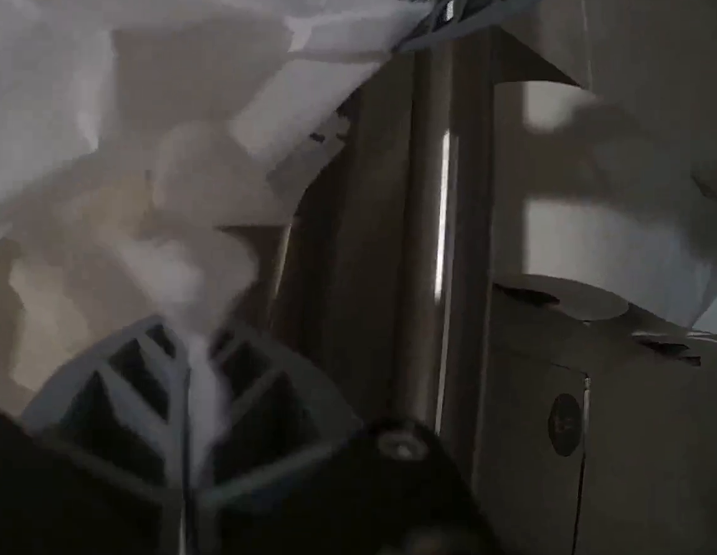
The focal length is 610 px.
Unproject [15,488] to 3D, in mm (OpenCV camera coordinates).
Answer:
(-39, 27, 67)

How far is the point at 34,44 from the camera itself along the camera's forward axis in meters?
0.119

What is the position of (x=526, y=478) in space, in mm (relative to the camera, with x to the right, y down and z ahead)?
(97, 116, 386)

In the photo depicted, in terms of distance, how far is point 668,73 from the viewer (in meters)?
0.650

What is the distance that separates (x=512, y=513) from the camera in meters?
0.374

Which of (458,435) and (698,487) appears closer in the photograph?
(458,435)

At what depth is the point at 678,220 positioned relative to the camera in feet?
1.388

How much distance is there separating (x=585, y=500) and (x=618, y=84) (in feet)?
1.130

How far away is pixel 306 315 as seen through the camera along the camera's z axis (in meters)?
0.288

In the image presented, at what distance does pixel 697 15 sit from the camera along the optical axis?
2.529ft

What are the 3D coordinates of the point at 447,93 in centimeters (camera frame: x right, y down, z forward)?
(4.3, -8.1, 27.9)

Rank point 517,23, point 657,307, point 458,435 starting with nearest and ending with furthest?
point 458,435
point 657,307
point 517,23

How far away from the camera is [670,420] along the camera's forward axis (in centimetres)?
53.0

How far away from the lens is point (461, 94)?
280 millimetres

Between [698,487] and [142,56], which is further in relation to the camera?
[698,487]

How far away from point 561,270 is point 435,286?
0.119 meters

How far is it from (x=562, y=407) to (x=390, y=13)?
0.993ft

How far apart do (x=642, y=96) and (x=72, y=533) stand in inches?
24.96

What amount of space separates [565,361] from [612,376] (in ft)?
0.209

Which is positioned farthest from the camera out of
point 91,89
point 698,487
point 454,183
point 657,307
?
point 698,487

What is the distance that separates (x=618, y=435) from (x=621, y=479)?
31mm

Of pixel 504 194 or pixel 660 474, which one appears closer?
pixel 504 194

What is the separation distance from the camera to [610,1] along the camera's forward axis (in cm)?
58.0
